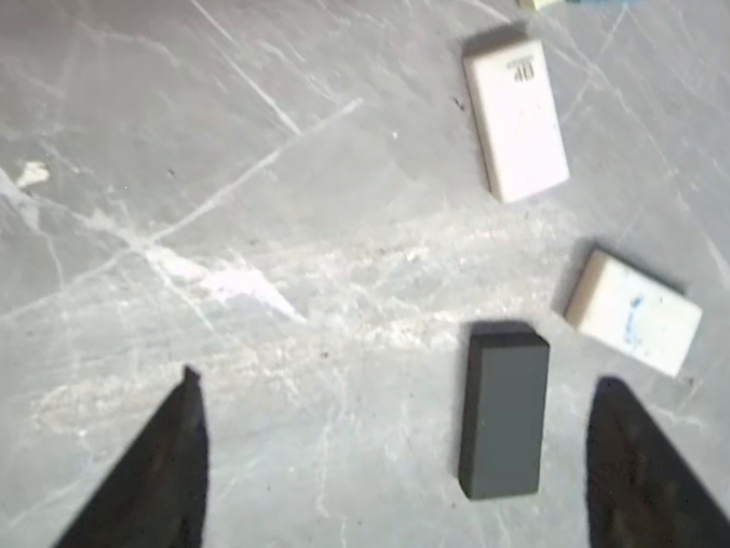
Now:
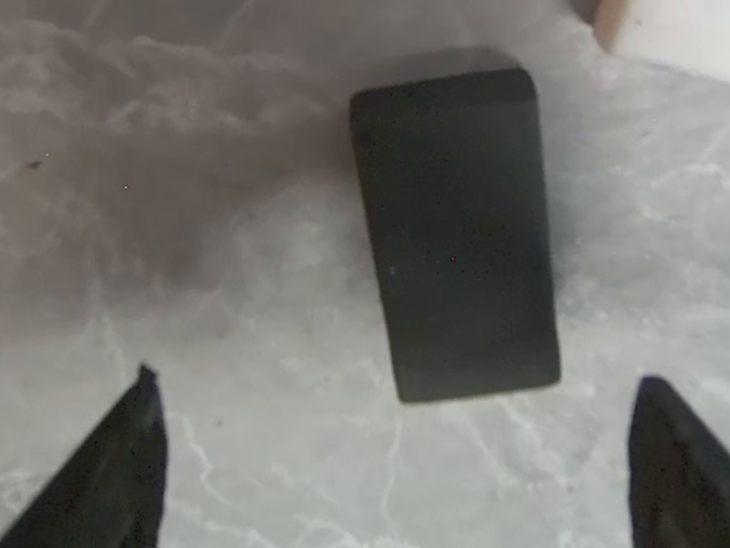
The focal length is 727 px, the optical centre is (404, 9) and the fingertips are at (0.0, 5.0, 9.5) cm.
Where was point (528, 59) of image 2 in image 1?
[540, 330]
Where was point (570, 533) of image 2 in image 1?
out of view
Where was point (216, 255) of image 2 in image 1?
[389, 414]
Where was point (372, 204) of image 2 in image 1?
[470, 390]
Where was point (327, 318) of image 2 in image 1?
[430, 458]
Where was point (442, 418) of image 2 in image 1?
[468, 525]
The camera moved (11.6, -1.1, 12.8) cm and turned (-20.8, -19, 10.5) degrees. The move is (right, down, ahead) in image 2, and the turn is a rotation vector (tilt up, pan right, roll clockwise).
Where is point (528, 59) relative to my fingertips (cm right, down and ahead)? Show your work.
Same point in image 1: (540, 330)
Lens distortion: small
Corrected for the turn = (540, 330) rotated by (20.8, 19, -10.5) degrees = (831, 15)
Parallax in x = 831 - 528 = 303 px
Pixels from centre = 831 - 404 = 427 px
Depth = (focal length * move right - pixels from centre * move ahead) / parallax = (727 * 11.6 - 427 * 12.8) / 303 = (8433.2 - 5465.6) / 303 = 2967.6 / 303 = 9.8 cm
Right of the camera = (x - centre x) * depth / focal length = (528 - 404) * 9.8 / 727 = 1.7 cm
Down from the camera = (y - centre y) * depth / focal length = (59 - 9) * 9.8 / 727 = 0.7 cm
From the fingertips = (right, down, depth) - fingertips = (1.7, 0.7, 9.8) - (0.0, 5.0, 9.5) = (1.7, -4.3, 0.3) cm
Between the fingers? no
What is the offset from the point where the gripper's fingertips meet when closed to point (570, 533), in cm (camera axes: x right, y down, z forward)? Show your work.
Same point in image 1: out of view, so can't triangulate
Depth by eye ≈ 13.1 cm
Right of the camera ≈ 3.0 cm
Down from the camera ≈ 8.9 cm
From the fingertips = (right, down, depth) - fingertips = (3.0, 8.9, 13.1) - (0.0, 5.0, 9.5) = (3.0, 3.9, 3.6) cm
Between the fingers? no
